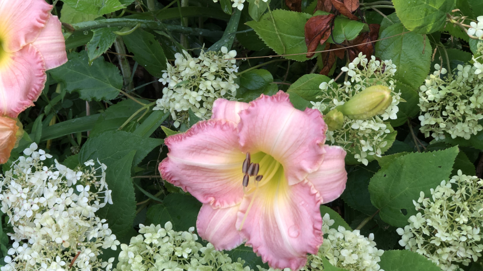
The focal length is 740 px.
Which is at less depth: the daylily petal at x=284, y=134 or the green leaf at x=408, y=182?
The daylily petal is the nearer one.
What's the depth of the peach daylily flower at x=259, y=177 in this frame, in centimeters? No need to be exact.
55 cm or so.
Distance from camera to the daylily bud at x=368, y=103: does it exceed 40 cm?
Yes.
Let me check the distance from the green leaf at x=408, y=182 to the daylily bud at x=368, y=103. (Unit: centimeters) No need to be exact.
~10 cm
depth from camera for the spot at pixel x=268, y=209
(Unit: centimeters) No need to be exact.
Close to 55 cm.
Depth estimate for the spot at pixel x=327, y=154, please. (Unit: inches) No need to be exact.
The spot at pixel x=327, y=154 sits about 20 in away.
